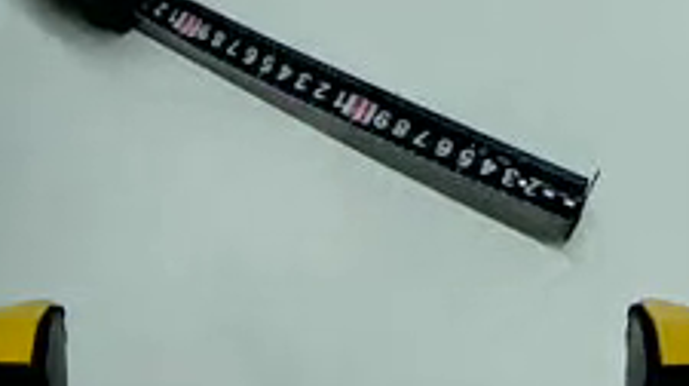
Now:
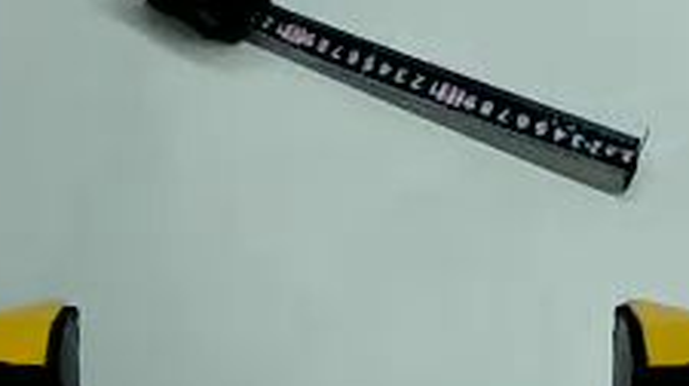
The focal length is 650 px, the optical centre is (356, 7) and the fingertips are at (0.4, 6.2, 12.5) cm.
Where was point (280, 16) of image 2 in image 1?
[174, 3]
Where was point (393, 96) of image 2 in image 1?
[293, 107]
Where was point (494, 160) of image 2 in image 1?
[411, 191]
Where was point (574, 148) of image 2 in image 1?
[505, 186]
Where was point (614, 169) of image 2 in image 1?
[553, 215]
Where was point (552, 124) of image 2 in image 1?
[480, 153]
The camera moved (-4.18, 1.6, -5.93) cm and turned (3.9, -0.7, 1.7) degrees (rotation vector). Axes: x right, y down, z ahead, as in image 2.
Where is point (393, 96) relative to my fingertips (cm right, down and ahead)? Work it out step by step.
Same point in image 1: (293, 107)
Lens distortion: small
Without the rotation = (293, 107) rotated by (-3.9, 0.7, -1.7) degrees = (304, 154)
Shift in x = 304 - 393 = -89 px
Pixels from centre = 304 - 356 = -52 px
Depth = (focal length * move right - pixels from centre * move ahead) / shift = (650 * (-4.18) - (-52) * (-5.93)) / (-89) = (-2717 - 308.36) / (-89) = -3025.36 / (-89) = 34.0 cm
Right of the camera = (x - centre x) * depth / focal length = (393 - 356) * 34.0 / 650 = 1.9 cm
Down from the camera = (y - centre y) * depth / focal length = (96 - 7) * 34.0 / 650 = 4.7 cm
From the fingertips = (right, down, depth) - fingertips = (1.9, 4.7, 34.0) - (0.4, 6.2, 12.5) = (1.5, -1.5, 21.5) cm
Would closing now pinch that exact spot? no
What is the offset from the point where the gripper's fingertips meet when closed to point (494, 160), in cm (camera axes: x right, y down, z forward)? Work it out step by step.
Same point in image 1: (411, 191)
Lens distortion: small
Without the rotation = (411, 191) rotated by (-3.9, 0.7, -1.7) degrees = (427, 238)
Shift in y = 238 - 160 = 78 px
Pixels from centre = 238 - 7 = 231 px
Depth = (focal length * move down - pixels from centre * move ahead) / shift = (650 * 1.6 - 231 * (-5.93)) / 78 = (1040 - (-1369.83)) / 78 = 2409.83 / 78 = 30.9 cm
Right of the camera ~ 6.8 cm
Down from the camera ~ 7.5 cm
From the fingertips = (right, down, depth) - fingertips = (6.8, 7.5, 30.9) - (0.4, 6.2, 12.5) = (6.4, 1.3, 18.4) cm
Would closing now pinch that exact spot? no
